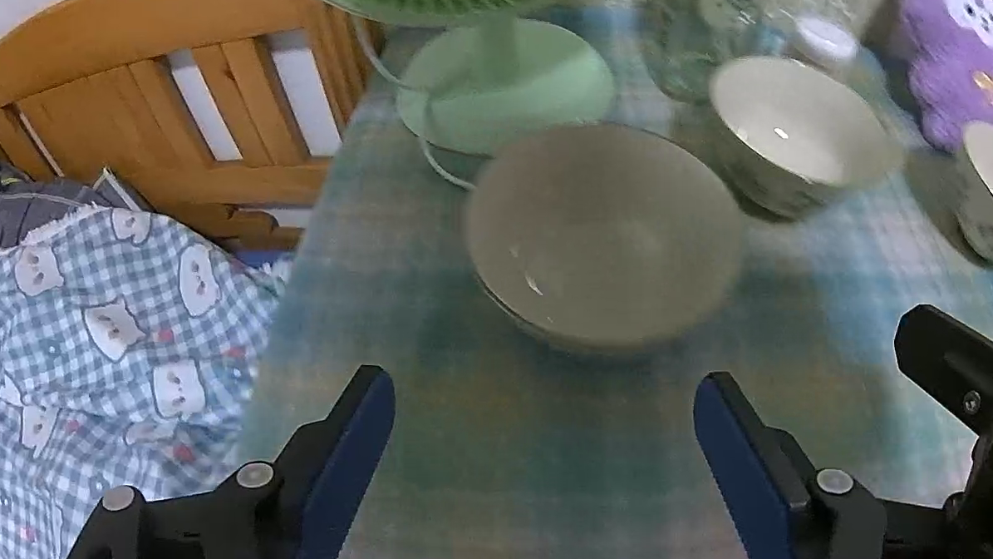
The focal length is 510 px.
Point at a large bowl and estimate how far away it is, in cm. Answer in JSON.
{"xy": [602, 234], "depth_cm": 25.7}
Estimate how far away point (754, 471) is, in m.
0.077
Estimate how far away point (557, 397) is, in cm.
24.4
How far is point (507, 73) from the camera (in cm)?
36.8
